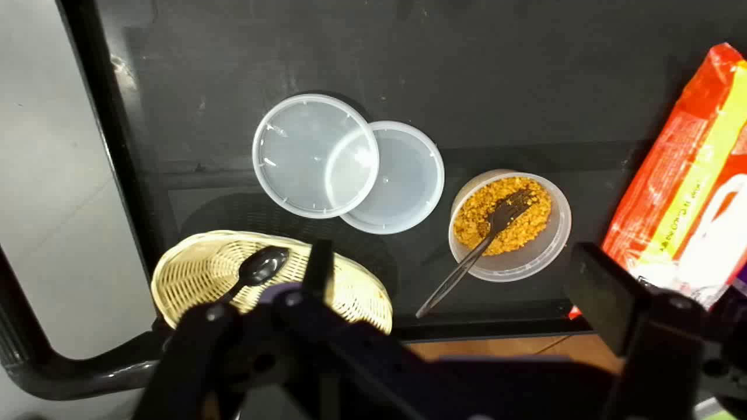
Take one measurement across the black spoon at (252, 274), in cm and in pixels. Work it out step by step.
True size ≈ 3.0 cm
Endpoints: (243, 261), (260, 284)
Size in pixels = sqrt((260 - 243)^2 + (284 - 261)^2) = 29 px
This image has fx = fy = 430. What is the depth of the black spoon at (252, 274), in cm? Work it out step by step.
Depth = focal length * true size / size in pixels = 430 * 3.0 / 29 = 44.5 cm
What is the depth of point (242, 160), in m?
0.417
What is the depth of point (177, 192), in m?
0.429
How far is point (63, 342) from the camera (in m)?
0.516
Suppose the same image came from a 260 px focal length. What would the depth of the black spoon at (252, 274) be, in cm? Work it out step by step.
Depth = focal length * true size / size in pixels = 260 * 3.0 / 29 = 26.9 cm
